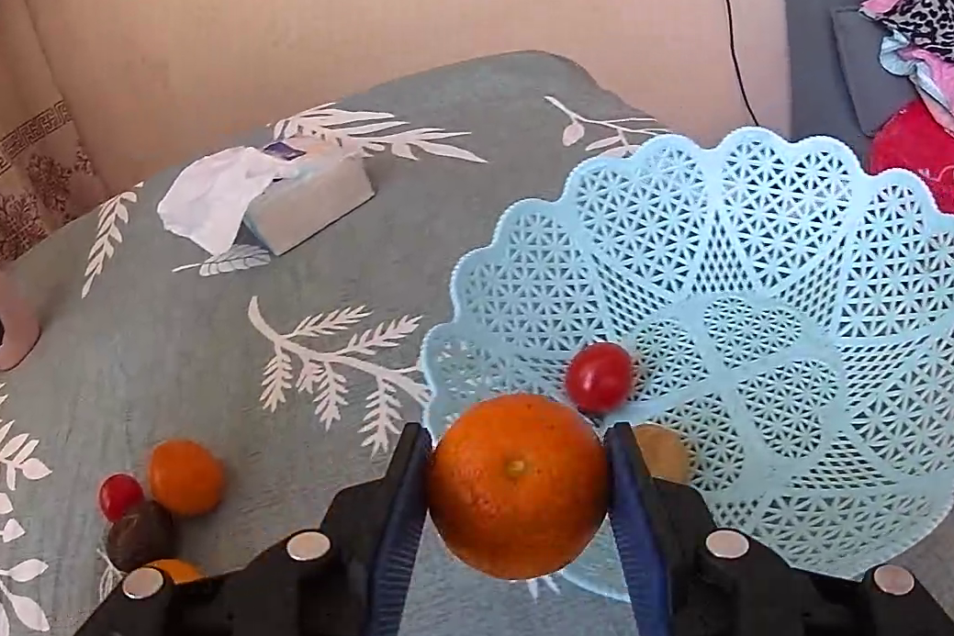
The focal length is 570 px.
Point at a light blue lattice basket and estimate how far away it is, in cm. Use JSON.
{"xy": [806, 320], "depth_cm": 22.8}
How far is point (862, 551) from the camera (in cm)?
11.9
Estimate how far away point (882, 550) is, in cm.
11.0
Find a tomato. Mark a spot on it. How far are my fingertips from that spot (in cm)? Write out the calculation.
Where the fingertips would meet: at (516, 455), depth ≈ 12.9 cm
Tomato: at (598, 378), depth ≈ 21.8 cm
Forward = object depth − fingertip depth = 21.8 − 12.9 = 8.9 cm
Right of the fingertips ≈ 3.3 cm
Down from the fingertips ≈ -0.6 cm
Straight-line distance = √(forward² + right² + down²) = √(8.9² + 3.3² + (-0.6)²) = 9.5 cm
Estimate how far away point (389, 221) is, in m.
0.39
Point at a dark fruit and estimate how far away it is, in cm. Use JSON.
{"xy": [143, 536], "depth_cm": 20.2}
